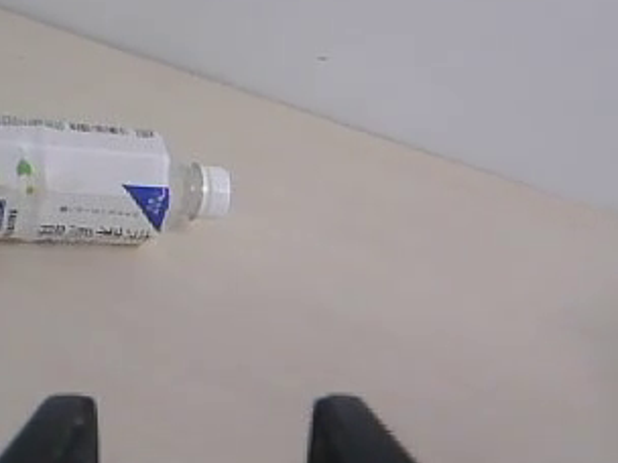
### Tell me the distance from the viewpoint to the surface at <330, 397>. Give it in metres.
0.444 meters

### Let me know the depth of the surface at <21, 451>. Give it in metres.
0.098 meters

### Which one is closer up, the surface at <175, 216> or the surface at <155, 392>?
the surface at <155, 392>

